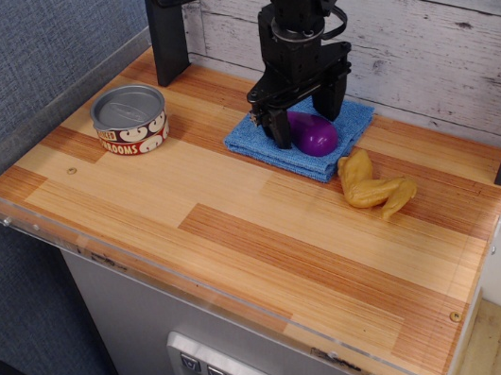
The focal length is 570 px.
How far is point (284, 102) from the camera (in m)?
0.47
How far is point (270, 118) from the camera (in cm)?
46.5
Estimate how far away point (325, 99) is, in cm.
51.6
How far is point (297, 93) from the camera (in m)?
0.48
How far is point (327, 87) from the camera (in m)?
0.50
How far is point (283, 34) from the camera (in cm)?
42.5
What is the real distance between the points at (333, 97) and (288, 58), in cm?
7.5
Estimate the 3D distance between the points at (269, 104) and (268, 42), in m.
0.05
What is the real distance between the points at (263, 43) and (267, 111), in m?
0.06
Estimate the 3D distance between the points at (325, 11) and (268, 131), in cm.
12.8
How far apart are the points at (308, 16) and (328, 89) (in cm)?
10.0
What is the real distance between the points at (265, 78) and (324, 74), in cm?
5.7
